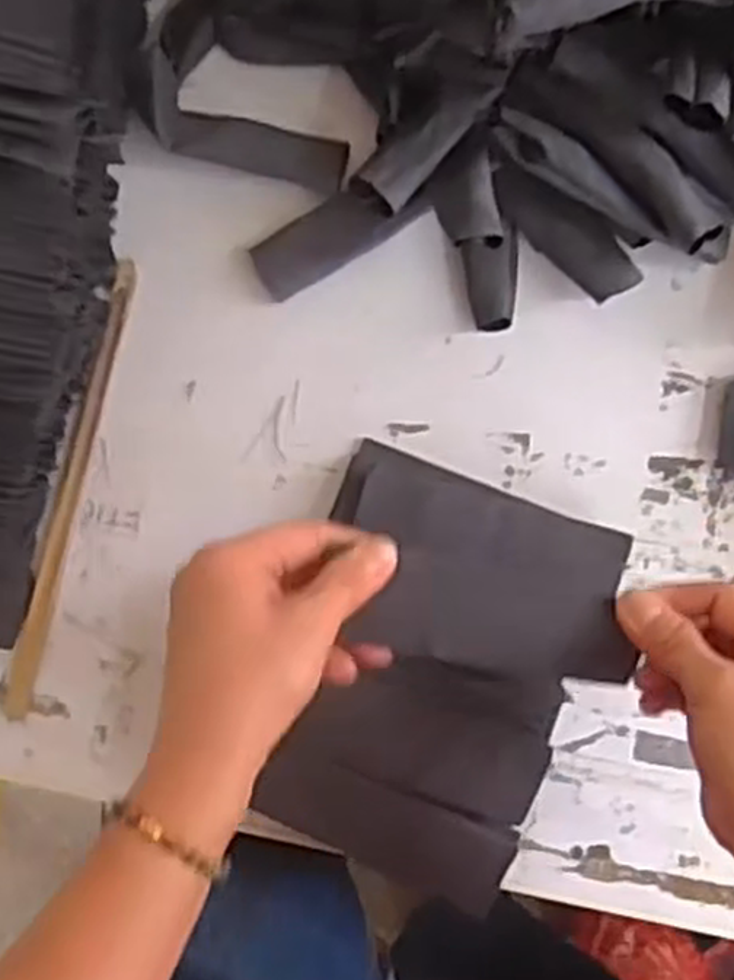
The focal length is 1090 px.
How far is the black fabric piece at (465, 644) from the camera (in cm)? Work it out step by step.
Endpoints: (515, 497), (375, 872)
True size ~ 21.3 cm
Size in the image = sqrt((515 - 375)**2 + (872 - 497)**2) = 400 px
Depth = focal length * true size / size in the image = 1090 * 21.3 / 400 = 58.0 cm
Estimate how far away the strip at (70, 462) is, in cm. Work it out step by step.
Endpoints: (125, 261), (13, 718)
True size ~ 27.4 cm
Size in the image = sqrt((125 - 13)**2 + (718 - 261)**2) = 471 px
Depth = focal length * true size / size in the image = 1090 * 27.4 / 471 = 63.4 cm
